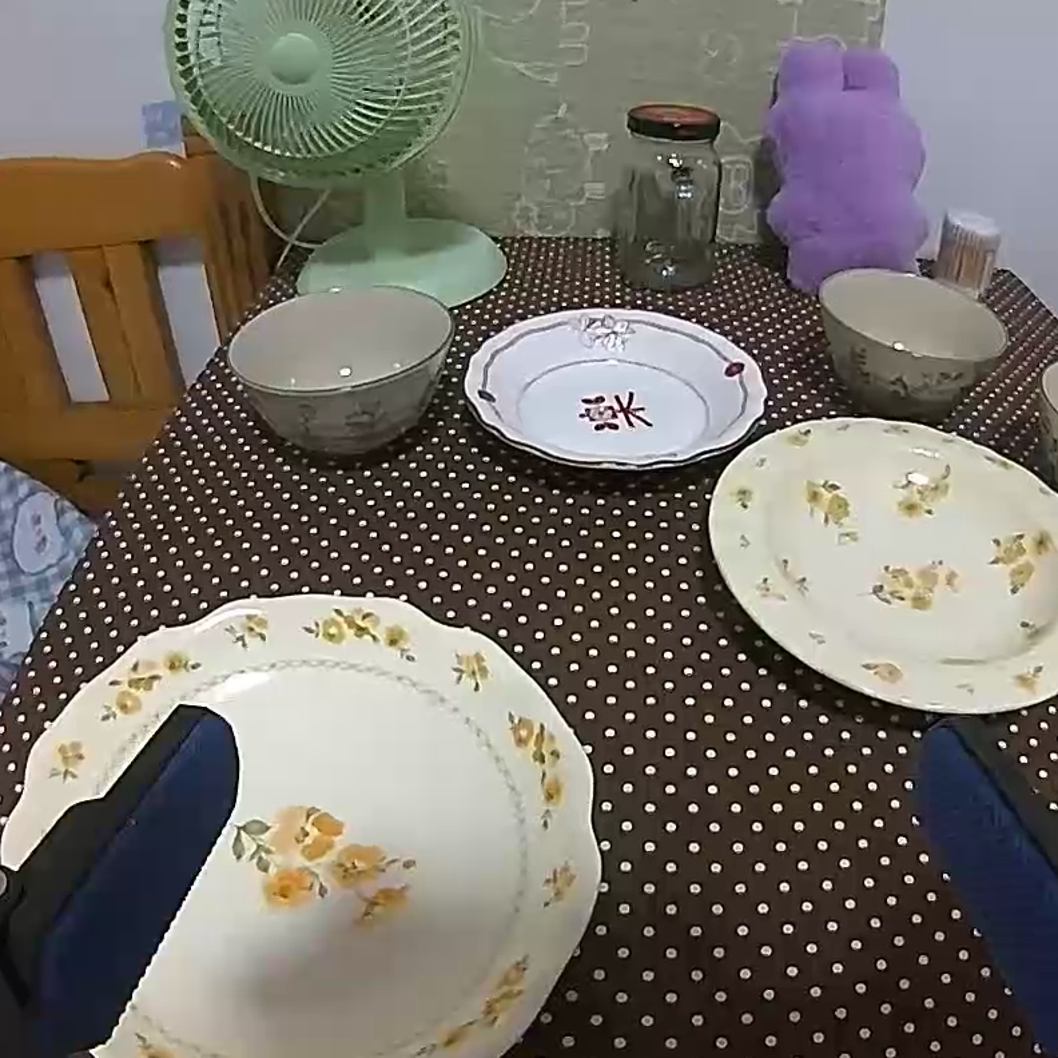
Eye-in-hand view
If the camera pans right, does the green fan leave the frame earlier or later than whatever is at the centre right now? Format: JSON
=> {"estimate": "earlier"}
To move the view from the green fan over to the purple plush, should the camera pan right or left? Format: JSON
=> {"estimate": "right"}
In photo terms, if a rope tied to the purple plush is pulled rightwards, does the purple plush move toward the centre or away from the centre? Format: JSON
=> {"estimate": "away from the centre"}
